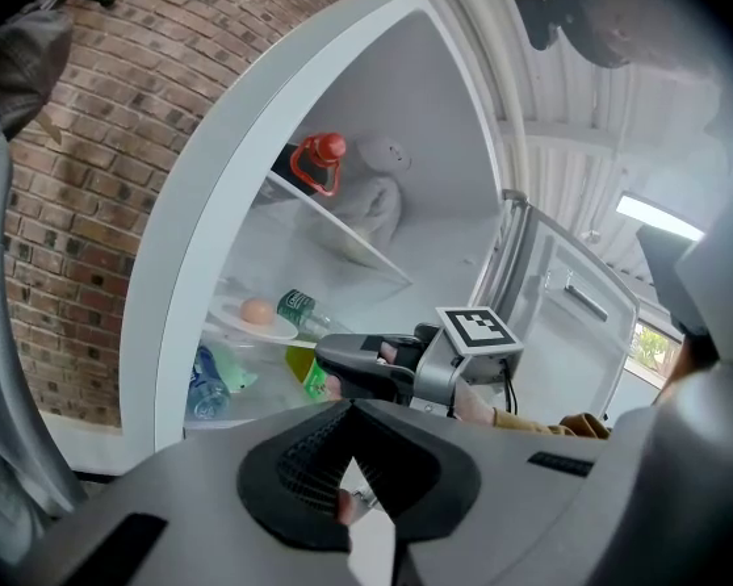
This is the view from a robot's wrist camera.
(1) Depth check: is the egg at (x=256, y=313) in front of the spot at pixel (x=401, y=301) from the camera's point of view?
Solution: yes
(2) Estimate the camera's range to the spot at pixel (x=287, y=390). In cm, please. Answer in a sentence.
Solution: In this image, the depth of the spot at pixel (x=287, y=390) is roughly 44.9 cm.
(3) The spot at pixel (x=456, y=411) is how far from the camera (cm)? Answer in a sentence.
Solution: The depth of the spot at pixel (x=456, y=411) is 13.1 cm.
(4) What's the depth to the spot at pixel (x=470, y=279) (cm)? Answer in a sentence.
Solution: From where the picture was taken, the spot at pixel (x=470, y=279) is about 40.7 cm away.
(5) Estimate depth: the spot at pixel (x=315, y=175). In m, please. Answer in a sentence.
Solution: Relative to the camera, the spot at pixel (x=315, y=175) sits at a depth of 0.219 m.
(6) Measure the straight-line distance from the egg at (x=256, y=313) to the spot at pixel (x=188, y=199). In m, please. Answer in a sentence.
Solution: In the real scene, the egg at (x=256, y=313) and the spot at pixel (x=188, y=199) are separated by 0.237 m, point to point.
